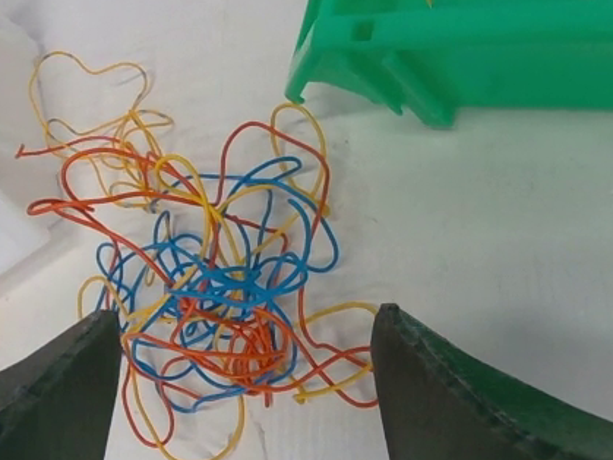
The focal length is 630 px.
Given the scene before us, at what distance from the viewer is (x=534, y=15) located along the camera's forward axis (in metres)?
0.167

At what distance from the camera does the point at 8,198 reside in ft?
1.030

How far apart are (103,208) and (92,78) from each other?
85mm

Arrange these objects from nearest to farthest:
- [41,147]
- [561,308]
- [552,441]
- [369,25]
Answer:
[552,441] → [369,25] → [561,308] → [41,147]

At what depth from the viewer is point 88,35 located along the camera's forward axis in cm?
38.4

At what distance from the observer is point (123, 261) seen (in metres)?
0.328

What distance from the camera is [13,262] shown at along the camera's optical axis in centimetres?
33.9

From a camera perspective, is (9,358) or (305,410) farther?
(9,358)

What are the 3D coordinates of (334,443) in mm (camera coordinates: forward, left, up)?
(253, -10, -85)

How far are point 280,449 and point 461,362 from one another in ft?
0.573

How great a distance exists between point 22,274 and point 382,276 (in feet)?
0.763

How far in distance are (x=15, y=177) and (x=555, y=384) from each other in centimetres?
27.5

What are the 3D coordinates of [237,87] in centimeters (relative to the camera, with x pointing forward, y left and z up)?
(31.5, 3.5, 7.1)

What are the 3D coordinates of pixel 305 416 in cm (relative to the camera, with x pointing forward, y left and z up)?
(26.1, 0.1, -7.8)

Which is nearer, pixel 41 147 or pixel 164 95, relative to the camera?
pixel 164 95

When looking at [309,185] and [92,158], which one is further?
[92,158]

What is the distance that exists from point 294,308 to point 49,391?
0.184 meters

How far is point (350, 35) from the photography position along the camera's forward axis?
19.0 centimetres

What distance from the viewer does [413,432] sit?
114mm

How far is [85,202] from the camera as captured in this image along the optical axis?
0.344m

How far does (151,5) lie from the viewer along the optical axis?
1.184 ft

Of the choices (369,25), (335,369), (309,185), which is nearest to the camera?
(369,25)
